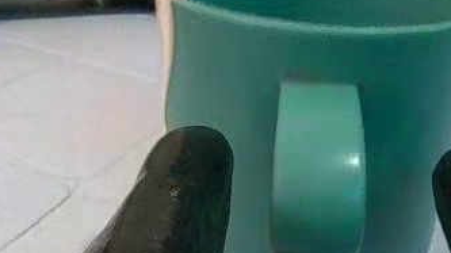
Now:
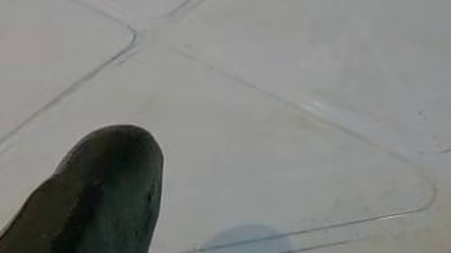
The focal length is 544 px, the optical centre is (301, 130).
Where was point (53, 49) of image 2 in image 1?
out of view
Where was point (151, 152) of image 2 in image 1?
on the gripper
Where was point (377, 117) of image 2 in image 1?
out of view
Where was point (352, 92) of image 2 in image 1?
out of view
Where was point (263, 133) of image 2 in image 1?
out of view
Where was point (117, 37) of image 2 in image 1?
out of view
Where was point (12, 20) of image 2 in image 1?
out of view
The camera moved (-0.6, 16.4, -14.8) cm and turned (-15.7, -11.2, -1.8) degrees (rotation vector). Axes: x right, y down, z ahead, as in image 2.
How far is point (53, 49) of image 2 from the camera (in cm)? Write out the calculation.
In image 1: out of view, so can't triangulate
Depth: about 18.6 cm
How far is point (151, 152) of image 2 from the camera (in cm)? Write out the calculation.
In image 1: it moves with the camera, so can't triangulate
Depth: about 9.7 cm
